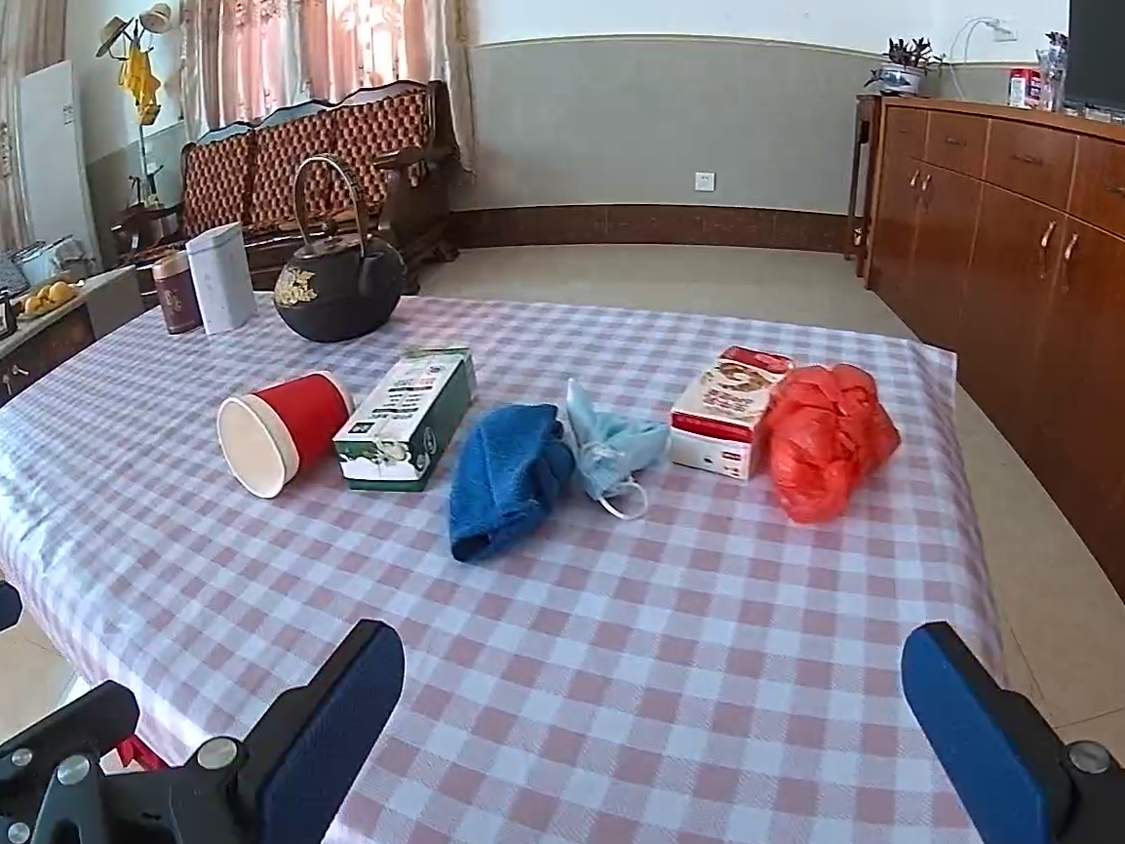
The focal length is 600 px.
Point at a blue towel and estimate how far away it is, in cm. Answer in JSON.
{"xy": [517, 463], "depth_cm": 28.8}
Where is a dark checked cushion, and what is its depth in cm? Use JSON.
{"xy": [213, 169], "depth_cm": 219.5}
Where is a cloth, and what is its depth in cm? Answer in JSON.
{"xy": [652, 768], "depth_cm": 19.6}
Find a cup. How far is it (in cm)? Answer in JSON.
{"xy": [273, 433], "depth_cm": 30.6}
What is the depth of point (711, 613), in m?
0.262
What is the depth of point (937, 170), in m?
1.489
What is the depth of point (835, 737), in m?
0.203
